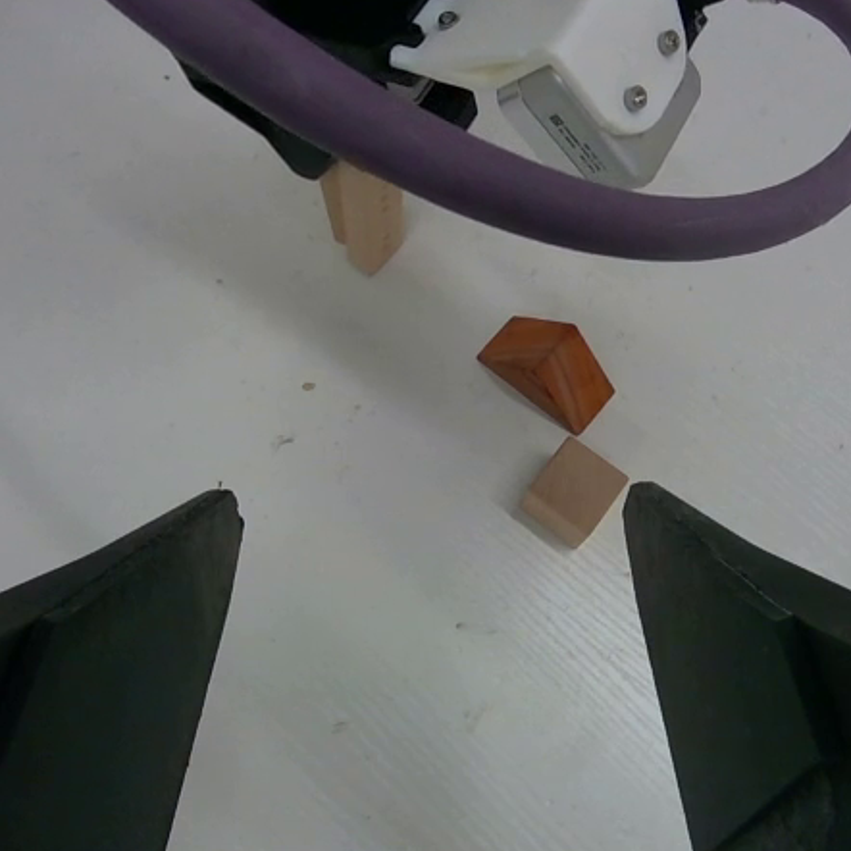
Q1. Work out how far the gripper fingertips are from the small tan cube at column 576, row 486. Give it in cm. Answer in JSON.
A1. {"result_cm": 16}

